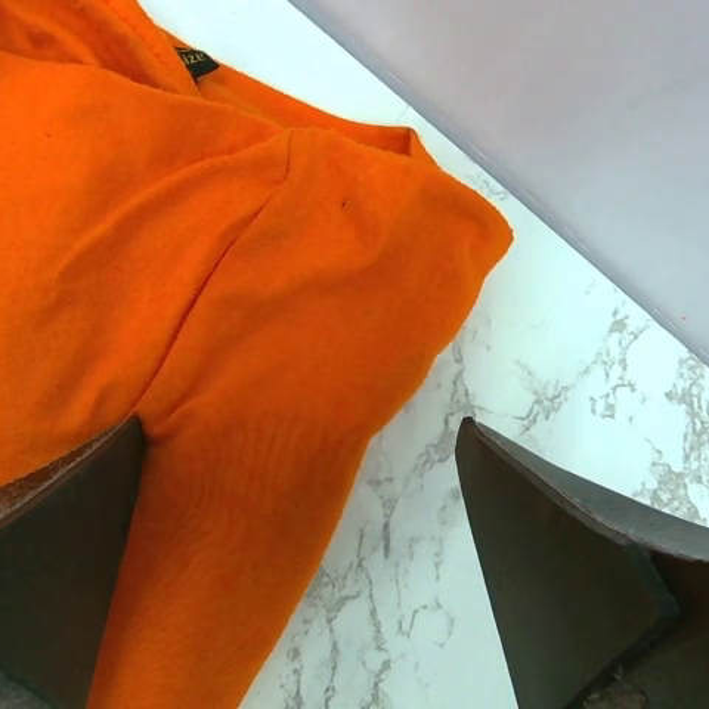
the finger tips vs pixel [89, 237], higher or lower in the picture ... lower
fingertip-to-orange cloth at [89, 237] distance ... 7.4 centimetres
